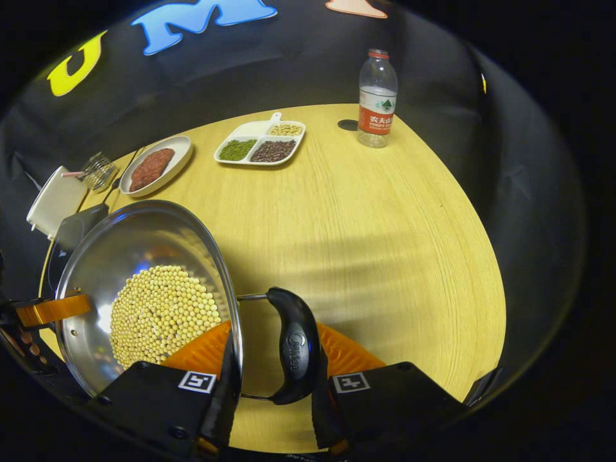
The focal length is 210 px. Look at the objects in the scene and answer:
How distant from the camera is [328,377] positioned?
0.070 metres

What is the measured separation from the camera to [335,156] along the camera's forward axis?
0.336 metres

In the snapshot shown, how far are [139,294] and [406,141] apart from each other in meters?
0.536

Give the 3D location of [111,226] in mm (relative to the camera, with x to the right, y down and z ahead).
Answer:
(-218, -8, 154)

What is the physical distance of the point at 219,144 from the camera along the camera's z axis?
15.91 inches

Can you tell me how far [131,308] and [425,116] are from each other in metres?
0.869

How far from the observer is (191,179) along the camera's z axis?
341 millimetres

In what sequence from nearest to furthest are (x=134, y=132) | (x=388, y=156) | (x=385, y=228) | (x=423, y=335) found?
(x=423, y=335) → (x=385, y=228) → (x=388, y=156) → (x=134, y=132)

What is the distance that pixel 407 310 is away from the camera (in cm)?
18.9

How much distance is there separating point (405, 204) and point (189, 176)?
389 millimetres

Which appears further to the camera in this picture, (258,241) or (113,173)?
(113,173)

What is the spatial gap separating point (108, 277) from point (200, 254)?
0.520ft

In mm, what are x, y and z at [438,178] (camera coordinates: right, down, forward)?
(231, -103, 296)

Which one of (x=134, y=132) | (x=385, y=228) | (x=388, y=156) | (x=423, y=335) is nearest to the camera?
(x=423, y=335)

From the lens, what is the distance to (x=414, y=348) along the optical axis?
0.535 feet

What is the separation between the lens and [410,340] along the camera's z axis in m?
0.169

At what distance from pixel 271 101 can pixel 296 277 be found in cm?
53.2

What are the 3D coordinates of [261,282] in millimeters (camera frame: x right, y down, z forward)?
(-51, 65, 221)

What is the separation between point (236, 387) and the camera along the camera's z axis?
0.063 meters

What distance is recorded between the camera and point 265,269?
22.9cm

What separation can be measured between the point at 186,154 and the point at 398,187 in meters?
0.407

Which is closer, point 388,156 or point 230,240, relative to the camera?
point 230,240

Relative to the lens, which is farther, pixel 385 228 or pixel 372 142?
pixel 372 142
